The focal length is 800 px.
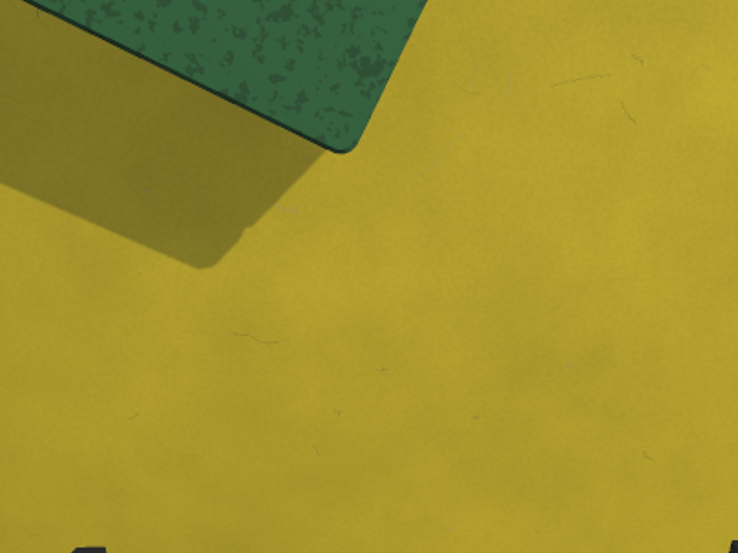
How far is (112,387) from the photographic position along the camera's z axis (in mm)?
177

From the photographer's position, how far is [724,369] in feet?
0.554

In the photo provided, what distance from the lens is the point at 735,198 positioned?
6.04 inches

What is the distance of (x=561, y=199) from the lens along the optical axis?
0.155m

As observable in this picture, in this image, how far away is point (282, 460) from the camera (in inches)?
7.20

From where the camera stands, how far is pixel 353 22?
11.9 centimetres
